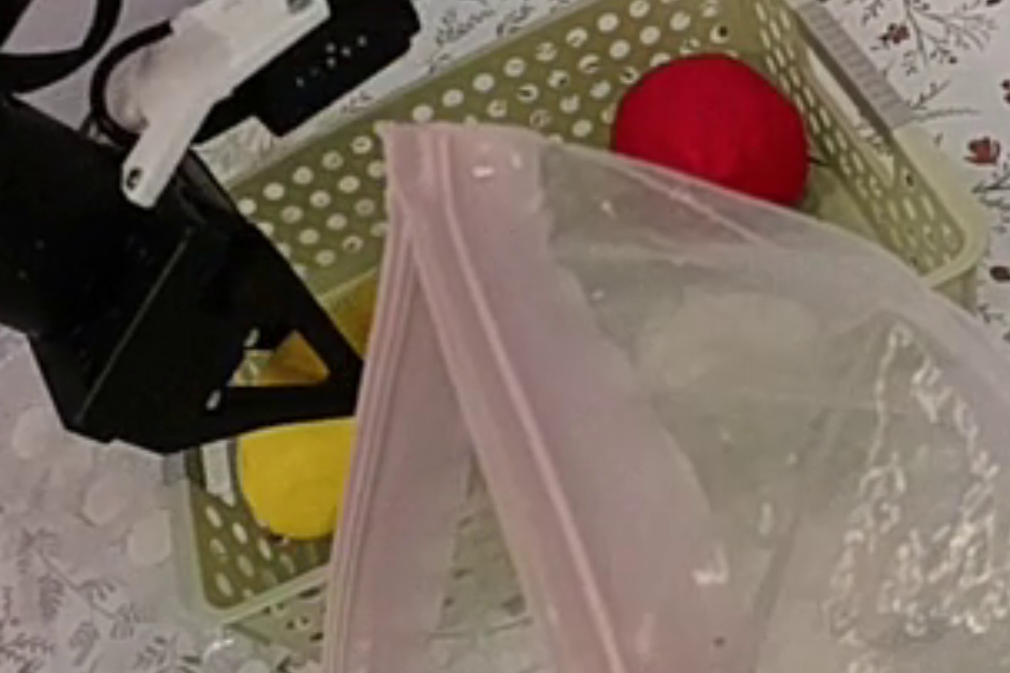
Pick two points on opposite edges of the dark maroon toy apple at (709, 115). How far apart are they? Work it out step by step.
Physical span ~ 7.3 cm
Edges: (630, 90), (808, 148)
Span in pixels = sqrt((808 - 630)**2 + (148 - 90)**2) = 187 px
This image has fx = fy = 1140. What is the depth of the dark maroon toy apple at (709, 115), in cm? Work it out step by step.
Depth = focal length * physical span / span in pixels = 1140 * 7.3 / 187 = 44.5 cm
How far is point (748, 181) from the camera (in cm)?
42.4
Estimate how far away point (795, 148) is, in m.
0.43
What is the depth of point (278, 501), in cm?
37.1
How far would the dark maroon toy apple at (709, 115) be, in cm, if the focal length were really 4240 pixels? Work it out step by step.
Depth = focal length * physical span / span in pixels = 4240 * 7.3 / 187 = 165.5 cm
